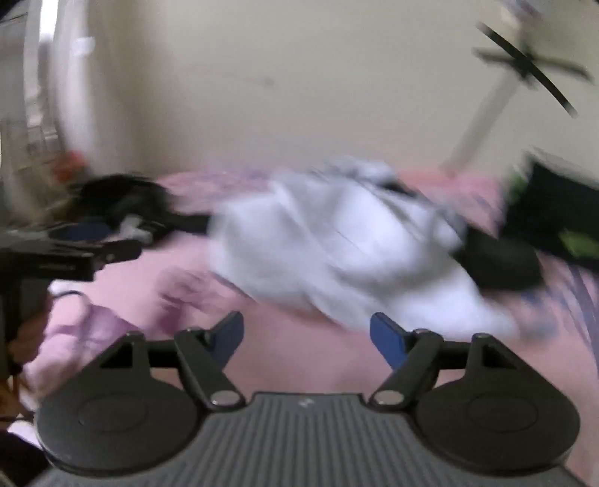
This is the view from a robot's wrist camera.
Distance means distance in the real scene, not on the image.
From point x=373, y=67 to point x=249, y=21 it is 21.1 cm.
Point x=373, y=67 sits 32.2 cm from the camera.
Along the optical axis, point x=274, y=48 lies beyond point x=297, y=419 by 29.2 cm.
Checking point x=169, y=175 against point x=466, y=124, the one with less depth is point x=466, y=124.
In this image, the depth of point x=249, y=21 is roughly 32.4 cm.
